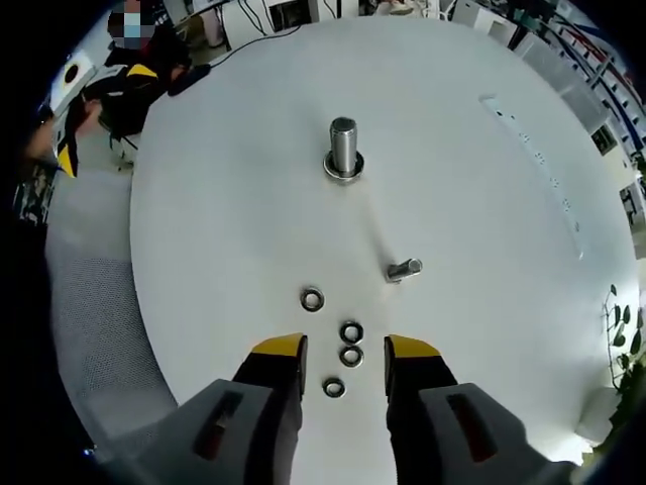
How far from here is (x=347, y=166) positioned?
170mm

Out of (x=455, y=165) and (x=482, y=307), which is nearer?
(x=482, y=307)

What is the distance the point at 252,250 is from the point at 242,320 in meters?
0.063

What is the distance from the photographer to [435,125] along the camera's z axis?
0.202 m

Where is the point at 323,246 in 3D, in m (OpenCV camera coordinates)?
(-0.008, 0.000, 0.177)

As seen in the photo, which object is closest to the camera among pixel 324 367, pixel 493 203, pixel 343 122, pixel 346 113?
pixel 343 122

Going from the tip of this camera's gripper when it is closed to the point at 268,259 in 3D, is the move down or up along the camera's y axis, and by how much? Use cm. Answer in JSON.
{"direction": "up", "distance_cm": 5.0}

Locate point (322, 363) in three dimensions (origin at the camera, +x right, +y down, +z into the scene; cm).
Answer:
(-0.9, 9.5, 15.5)

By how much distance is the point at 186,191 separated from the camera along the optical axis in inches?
7.95

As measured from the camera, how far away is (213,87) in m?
0.254

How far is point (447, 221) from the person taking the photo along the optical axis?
175 millimetres

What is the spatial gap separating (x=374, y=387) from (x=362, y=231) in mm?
133

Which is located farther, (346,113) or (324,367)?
(346,113)

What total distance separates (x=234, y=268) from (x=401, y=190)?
0.166 meters

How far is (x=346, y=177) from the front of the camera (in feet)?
0.584

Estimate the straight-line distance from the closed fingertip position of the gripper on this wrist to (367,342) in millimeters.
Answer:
42

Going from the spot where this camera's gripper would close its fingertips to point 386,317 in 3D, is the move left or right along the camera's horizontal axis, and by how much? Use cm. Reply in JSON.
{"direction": "right", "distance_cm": 3.8}

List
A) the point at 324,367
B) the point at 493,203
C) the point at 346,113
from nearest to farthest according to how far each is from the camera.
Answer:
the point at 324,367 → the point at 493,203 → the point at 346,113

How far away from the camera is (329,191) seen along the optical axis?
18.8cm

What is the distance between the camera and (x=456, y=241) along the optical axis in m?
0.171

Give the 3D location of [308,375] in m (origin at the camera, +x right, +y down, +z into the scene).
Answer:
(-0.021, 0.107, 0.153)

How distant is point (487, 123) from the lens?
0.668 feet

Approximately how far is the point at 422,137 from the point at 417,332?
0.195m

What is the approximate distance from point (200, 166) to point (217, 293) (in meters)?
0.153

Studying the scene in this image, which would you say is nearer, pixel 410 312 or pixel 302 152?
pixel 410 312

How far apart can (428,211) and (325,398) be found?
0.186 m

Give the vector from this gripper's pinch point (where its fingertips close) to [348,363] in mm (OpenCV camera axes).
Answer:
(8, 32, 28)
